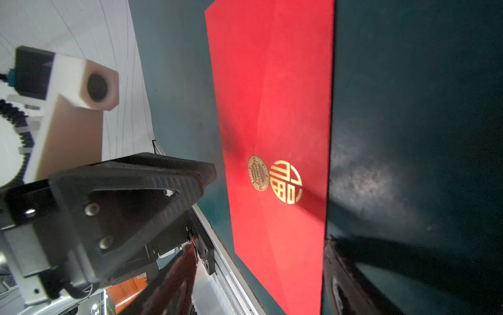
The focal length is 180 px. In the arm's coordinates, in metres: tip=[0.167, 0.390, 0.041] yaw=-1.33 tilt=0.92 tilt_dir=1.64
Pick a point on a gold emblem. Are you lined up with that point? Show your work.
Gold emblem: at (285, 185)
Spot straight below the gripper: (295, 229)
Gap right in the image ≈ -0.009 m
Gap up in the image ≈ 0.026 m
Image right, in the arm's axes = (cos(yaw), sin(yaw)) = (cos(-1.33), sin(-1.33)) = (0.238, -0.971)
Image up, in the arm's axes = (-sin(yaw), cos(yaw)) = (0.971, 0.238)
Move = gap right × image right + gap up × image up = -0.009 × (0.238, -0.971) + 0.026 × (0.971, 0.238) = (0.023, 0.015) m
Target = tip + move = (0.167, 0.390) + (0.023, 0.015) = (0.190, 0.405) m
Distance to move = √(0.023² + 0.015²) = 0.027 m
Lined up (within 0.02 m)? 0.027 ≥ 0.02, so no
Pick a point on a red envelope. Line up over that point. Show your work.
Red envelope: at (271, 40)
Spot straight below the gripper: (295, 229)
Gap right in the image ≈ -0.022 m
Gap up in the image ≈ 0.102 m
Image right, in the arm's axes = (cos(yaw), sin(yaw)) = (cos(-1.33), sin(-1.33)) = (0.238, -0.971)
Image up, in the arm's axes = (-sin(yaw), cos(yaw)) = (0.971, 0.238)
Move = gap right × image right + gap up × image up = -0.022 × (0.238, -0.971) + 0.102 × (0.971, 0.238) = (0.094, 0.046) m
Target = tip + move = (0.167, 0.390) + (0.094, 0.046) = (0.261, 0.436) m
Distance to move = √(0.094² + 0.046²) = 0.105 m
Already lined up (within 0.02 m)? 0.105 ≥ 0.02, so no
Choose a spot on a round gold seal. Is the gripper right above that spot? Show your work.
Round gold seal: at (257, 168)
Spot straight below the gripper: (295, 229)
Gap right in the image ≈ -0.037 m
Gap up in the image ≈ 0.027 m
Image right, in the arm's axes = (cos(yaw), sin(yaw)) = (cos(-1.33), sin(-1.33)) = (0.238, -0.971)
Image up, in the arm's axes = (-sin(yaw), cos(yaw)) = (0.971, 0.238)
Move = gap right × image right + gap up × image up = -0.037 × (0.238, -0.971) + 0.027 × (0.971, 0.238) = (0.017, 0.042) m
Target = tip + move = (0.167, 0.390) + (0.017, 0.042) = (0.184, 0.432) m
Distance to move = √(0.017² + 0.042²) = 0.045 m
Lined up (within 0.02 m)? 0.045 ≥ 0.02, so no
